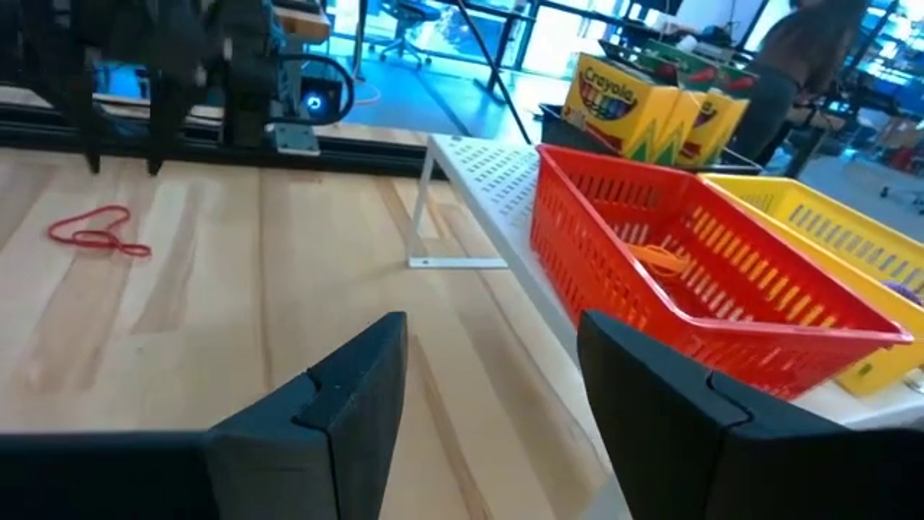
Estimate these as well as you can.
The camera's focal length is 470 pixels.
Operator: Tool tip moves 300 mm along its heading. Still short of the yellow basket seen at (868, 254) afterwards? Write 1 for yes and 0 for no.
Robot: 0
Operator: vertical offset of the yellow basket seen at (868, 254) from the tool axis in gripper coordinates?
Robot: down by 48 mm
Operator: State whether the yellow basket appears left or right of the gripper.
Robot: right
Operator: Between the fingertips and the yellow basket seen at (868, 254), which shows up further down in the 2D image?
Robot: the fingertips
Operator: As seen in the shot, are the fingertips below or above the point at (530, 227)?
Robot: below
